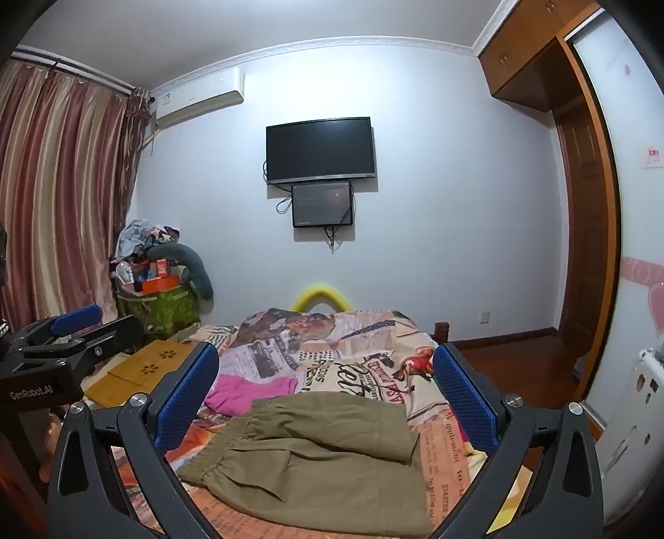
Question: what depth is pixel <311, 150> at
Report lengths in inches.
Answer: 61.5 in

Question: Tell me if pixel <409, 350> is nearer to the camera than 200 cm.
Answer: Yes

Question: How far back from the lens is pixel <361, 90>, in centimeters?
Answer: 150.8 cm

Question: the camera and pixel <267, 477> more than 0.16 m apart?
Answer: Yes

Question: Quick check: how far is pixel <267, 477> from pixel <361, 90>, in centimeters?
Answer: 208.2 cm

